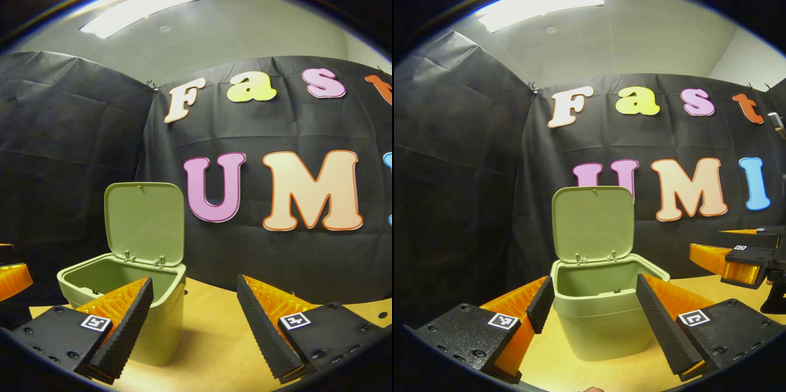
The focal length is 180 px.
1. I want to know how far the green desktop bin near (600, 331) is from the camera.
0.237 metres
2. What is the direct line distance between the green desktop bin near (600, 331) and the spot at (527, 128)?
1.053 metres
3. Depth to the spot at (545, 253), please.
0.833 metres
4. From the camera's point of view, which is nearer: the spot at (612, 326) or the spot at (742, 199)?
the spot at (612, 326)
